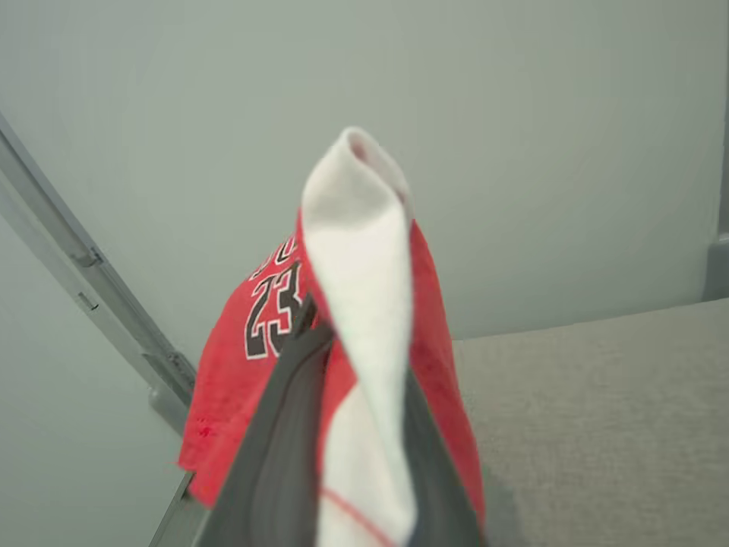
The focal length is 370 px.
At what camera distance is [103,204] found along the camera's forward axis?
1.871 ft

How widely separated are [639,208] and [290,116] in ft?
1.560

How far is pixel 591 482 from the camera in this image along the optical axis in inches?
8.67

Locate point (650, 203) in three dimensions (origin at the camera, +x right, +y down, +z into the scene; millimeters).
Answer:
(371, -92, 502)

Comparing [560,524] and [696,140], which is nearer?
[560,524]

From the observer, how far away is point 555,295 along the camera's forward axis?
1.913ft

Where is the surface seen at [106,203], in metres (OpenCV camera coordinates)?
(-0.426, -0.115, 0.568)

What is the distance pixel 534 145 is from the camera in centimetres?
47.7

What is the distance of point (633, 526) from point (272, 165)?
505mm

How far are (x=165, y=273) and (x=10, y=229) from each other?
233 millimetres

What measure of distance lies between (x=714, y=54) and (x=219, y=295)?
743 mm

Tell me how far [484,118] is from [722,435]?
0.379 metres

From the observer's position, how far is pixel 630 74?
42.8 cm

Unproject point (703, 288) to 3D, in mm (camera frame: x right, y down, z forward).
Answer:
(487, 21, 559)

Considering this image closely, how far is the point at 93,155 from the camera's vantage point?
1.722 ft

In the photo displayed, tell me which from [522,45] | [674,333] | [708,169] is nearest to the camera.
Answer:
[674,333]

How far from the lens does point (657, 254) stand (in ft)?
1.767

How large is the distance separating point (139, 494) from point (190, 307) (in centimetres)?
32.8

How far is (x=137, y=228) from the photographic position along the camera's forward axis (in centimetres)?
59.0

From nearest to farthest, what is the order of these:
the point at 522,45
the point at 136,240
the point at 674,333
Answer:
the point at 674,333, the point at 522,45, the point at 136,240

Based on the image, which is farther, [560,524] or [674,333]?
[674,333]

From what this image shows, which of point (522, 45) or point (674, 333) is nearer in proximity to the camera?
point (674, 333)

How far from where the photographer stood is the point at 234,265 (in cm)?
61.3
